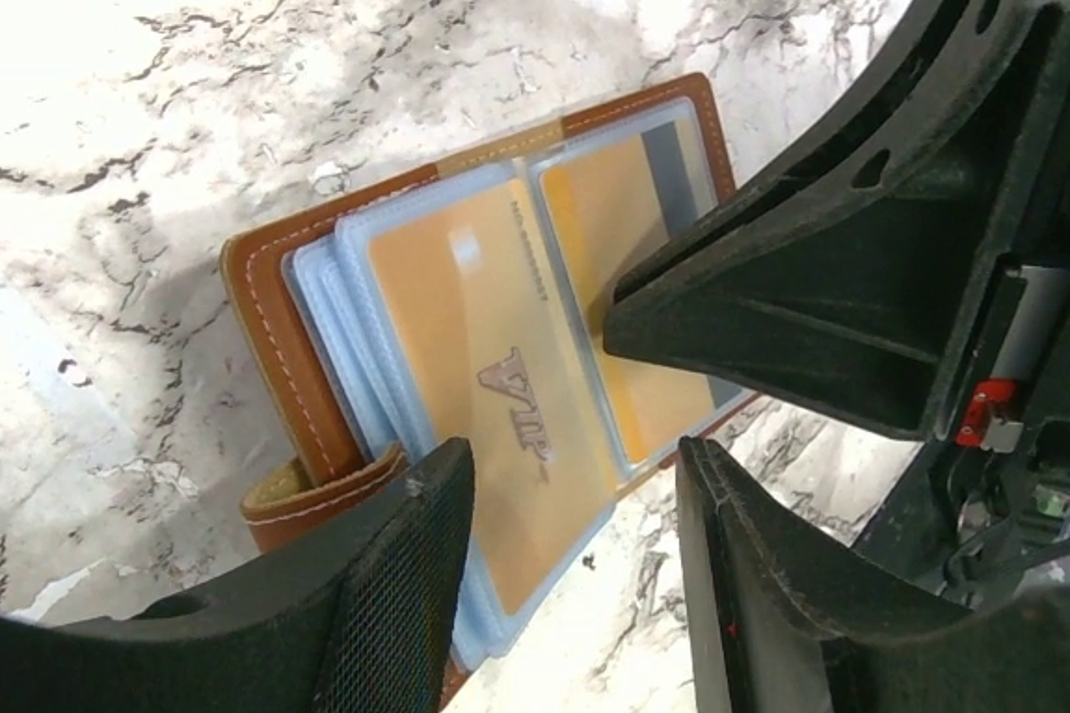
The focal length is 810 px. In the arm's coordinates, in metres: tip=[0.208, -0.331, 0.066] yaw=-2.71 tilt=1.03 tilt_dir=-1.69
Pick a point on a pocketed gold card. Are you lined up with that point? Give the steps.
Pocketed gold card: pixel (490, 365)
Where the gripper would land if it went straight down: (425, 423)
Error right in the picture: about 0.004 m
Error up in the picture: about 0.014 m
Picture right, in the arm's axes = (cos(yaw), sin(yaw)) = (cos(-2.71), sin(-2.71)) = (-0.908, -0.418)
Picture up, in the arm's axes = (-sin(yaw), cos(yaw)) = (0.418, -0.908)
Move = error right * picture right + error up * picture up = 0.004 * (-0.908, -0.418) + 0.014 * (0.418, -0.908) = (0.002, -0.014) m
New position = tip + move = (0.208, -0.331) + (0.002, -0.014) = (0.210, -0.345) m
Length of the move = sqrt(0.002^2 + (-0.014)^2) = 0.014 m
Lined up (within 0.02 m)? 0.014 < 0.02, so yes
